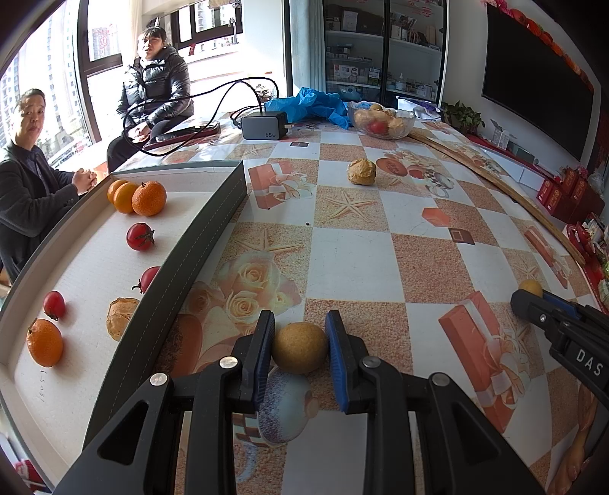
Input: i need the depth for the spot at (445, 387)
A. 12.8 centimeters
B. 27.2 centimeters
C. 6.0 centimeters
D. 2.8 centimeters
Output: C
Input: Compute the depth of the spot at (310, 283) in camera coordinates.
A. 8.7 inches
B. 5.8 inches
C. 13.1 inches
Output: B
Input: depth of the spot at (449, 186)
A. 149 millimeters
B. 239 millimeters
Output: B
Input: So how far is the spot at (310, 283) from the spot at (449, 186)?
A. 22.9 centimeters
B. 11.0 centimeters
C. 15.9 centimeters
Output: A
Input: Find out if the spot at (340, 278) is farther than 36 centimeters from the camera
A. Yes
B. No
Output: B
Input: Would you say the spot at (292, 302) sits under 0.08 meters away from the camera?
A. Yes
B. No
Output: B
